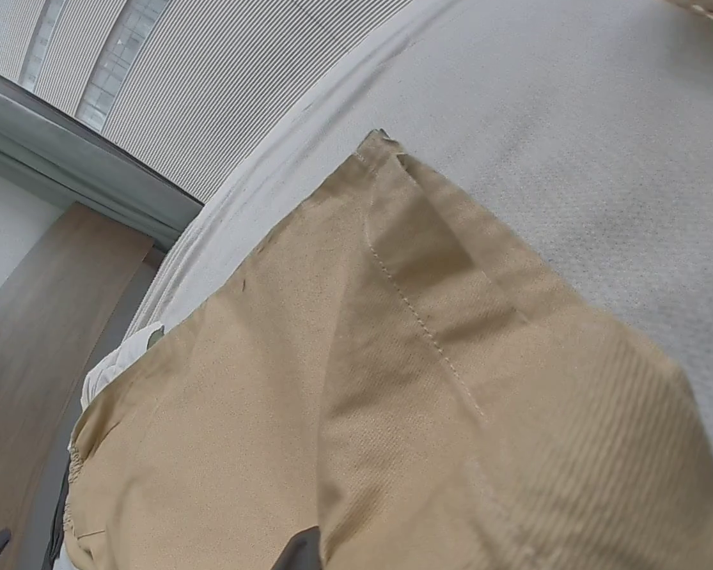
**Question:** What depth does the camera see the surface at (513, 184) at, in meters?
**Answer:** 0.107 m.

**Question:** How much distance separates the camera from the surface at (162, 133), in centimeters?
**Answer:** 112.0 cm.

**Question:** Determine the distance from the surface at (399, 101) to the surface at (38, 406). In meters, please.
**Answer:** 1.117 m.

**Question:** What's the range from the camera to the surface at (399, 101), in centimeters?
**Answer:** 24.1 cm.

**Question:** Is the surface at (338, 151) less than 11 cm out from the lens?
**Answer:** No.

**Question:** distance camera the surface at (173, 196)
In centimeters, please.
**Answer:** 119.3 cm.

